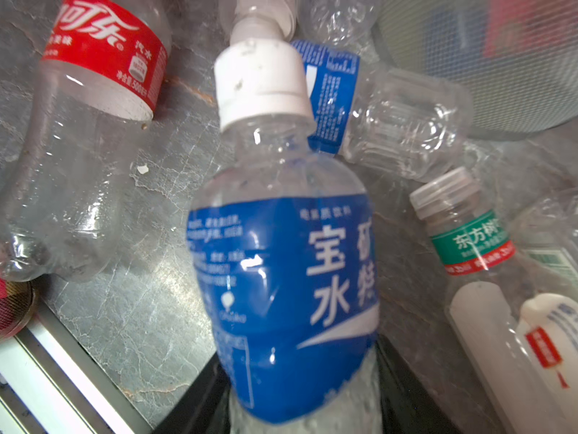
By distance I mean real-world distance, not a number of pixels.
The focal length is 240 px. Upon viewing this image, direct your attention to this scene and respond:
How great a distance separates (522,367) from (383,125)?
0.476 ft

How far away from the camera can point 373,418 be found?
69 mm

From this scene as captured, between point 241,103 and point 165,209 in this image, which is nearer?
point 241,103

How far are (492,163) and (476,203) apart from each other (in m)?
0.085

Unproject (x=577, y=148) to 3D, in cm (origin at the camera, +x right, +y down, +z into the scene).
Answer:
(25.1, -5.6, 19.6)

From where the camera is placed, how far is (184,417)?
0.206 feet

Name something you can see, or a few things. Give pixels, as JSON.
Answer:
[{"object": "Pocari Sweat bottle", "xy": [281, 263]}]

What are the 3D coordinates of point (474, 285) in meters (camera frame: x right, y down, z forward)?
(0.114, 0.040, 0.145)

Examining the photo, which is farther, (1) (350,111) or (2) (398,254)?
(2) (398,254)

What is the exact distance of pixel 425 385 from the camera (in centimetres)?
17.6

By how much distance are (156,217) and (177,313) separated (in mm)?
70

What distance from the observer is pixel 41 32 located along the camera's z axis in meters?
0.220

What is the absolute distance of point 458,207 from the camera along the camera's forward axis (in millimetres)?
146

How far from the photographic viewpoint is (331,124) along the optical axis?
0.146m

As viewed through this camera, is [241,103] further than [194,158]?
No

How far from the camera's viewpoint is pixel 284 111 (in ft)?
0.241

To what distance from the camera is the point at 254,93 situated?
0.238 ft

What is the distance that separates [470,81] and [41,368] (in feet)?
1.149
